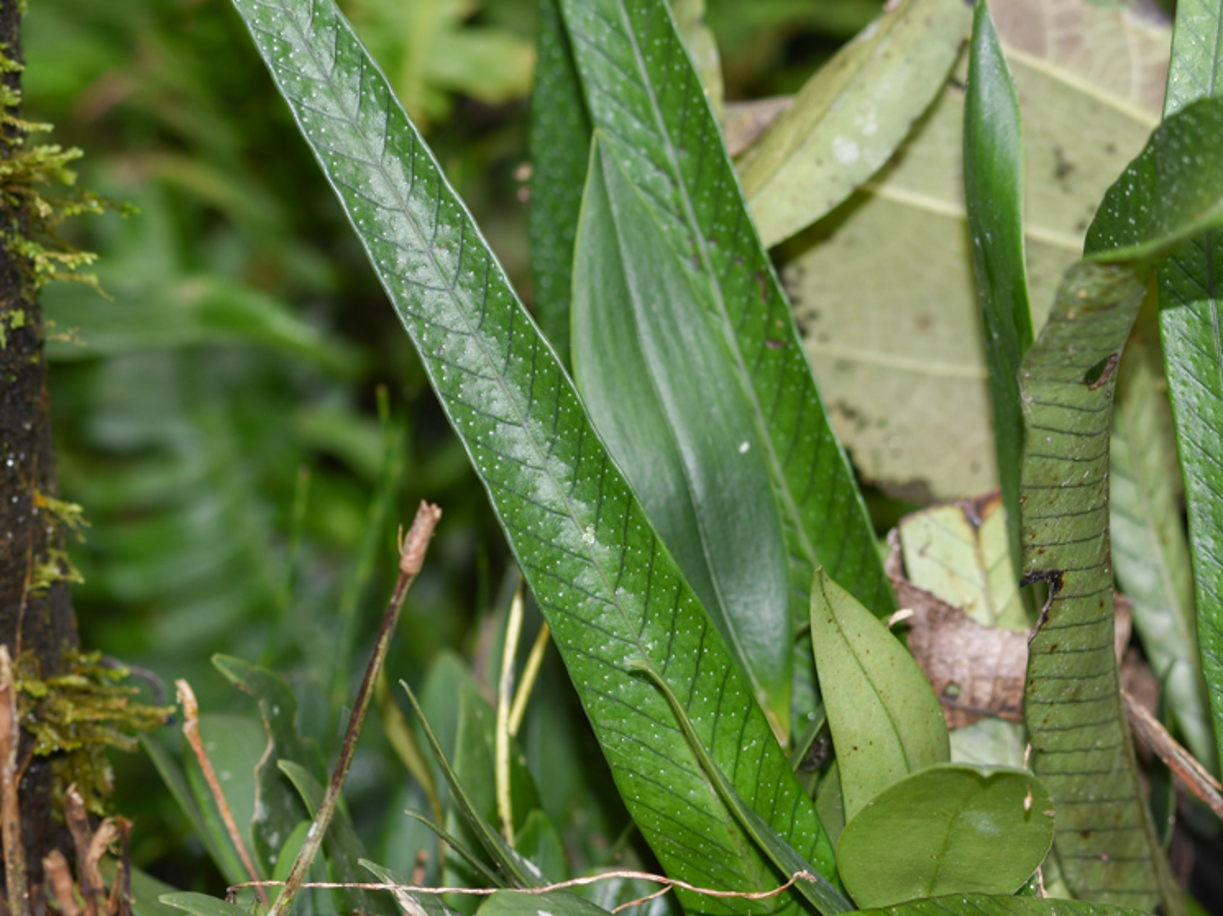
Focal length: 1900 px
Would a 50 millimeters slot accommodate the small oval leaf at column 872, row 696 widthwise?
Yep.
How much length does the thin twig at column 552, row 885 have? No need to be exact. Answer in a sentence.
In the real world, the longest dimension of the thin twig at column 552, row 885 is about 115 millimeters.
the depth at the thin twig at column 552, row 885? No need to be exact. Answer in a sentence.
The range from the camera to the thin twig at column 552, row 885 is 373 millimeters.
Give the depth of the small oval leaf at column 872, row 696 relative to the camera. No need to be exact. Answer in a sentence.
Measured from the camera, the small oval leaf at column 872, row 696 is 379 millimeters away.
